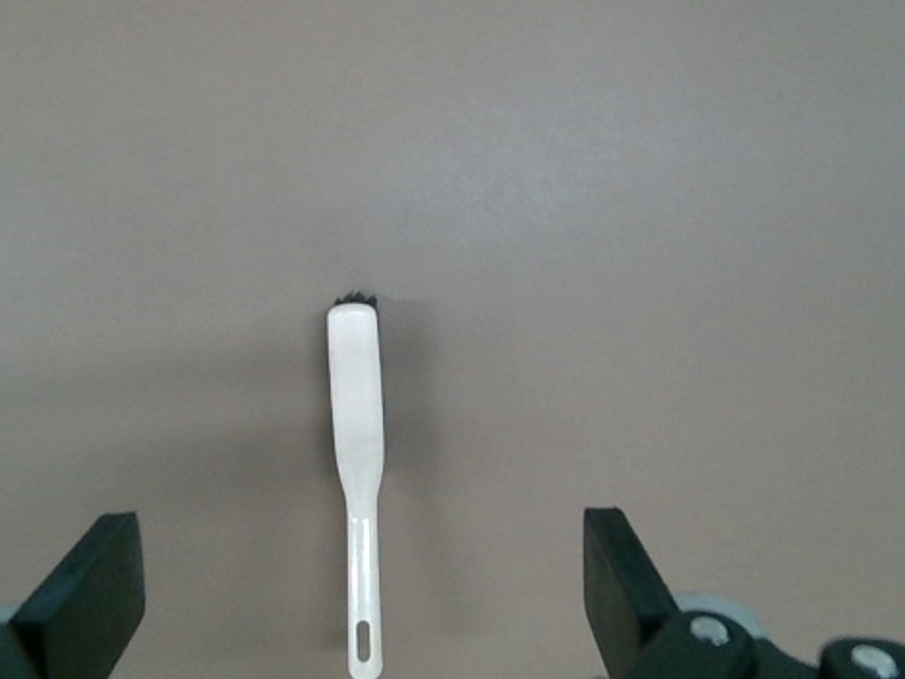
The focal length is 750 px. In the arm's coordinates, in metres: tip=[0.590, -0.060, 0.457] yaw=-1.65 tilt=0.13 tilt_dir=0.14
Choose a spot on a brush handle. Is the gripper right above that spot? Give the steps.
Brush handle: at (362, 523)
Going straight down, the gripper lands at: (411, 329)
Offset right in the image ≈ -0.039 m
Offset up in the image ≈ -0.145 m
Image right, in the arm's axes = (cos(yaw), sin(yaw)) = (cos(-1.65), sin(-1.65)) = (-0.079, -0.997)
Image up, in the arm's axes = (-sin(yaw), cos(yaw)) = (0.997, -0.079)
Move = offset right * image right + offset up * image up = -0.039 * (-0.079, -0.997) + (-0.145) * (0.997, -0.079) = (-0.141, 0.050) m
Target = tip + move = (0.590, -0.060) + (-0.141, 0.050) = (0.449, -0.010) m
Length of the move = sqrt((-0.141)^2 + 0.050^2) = 0.150 m
Lined up (within 0.02 m)? 0.150 >= 0.02, so no
